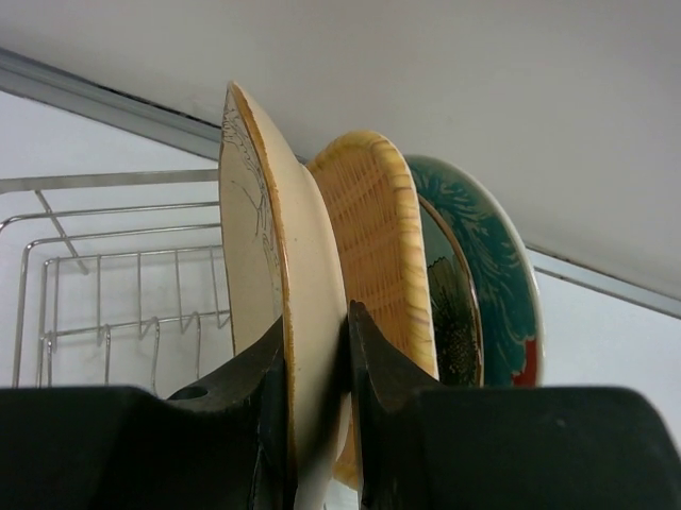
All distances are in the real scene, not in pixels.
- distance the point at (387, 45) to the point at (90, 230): 30.9cm
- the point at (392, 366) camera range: 8.8cm
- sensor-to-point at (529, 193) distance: 45.2cm
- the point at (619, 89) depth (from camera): 33.0cm
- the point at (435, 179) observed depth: 24.6cm
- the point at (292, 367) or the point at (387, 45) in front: the point at (292, 367)
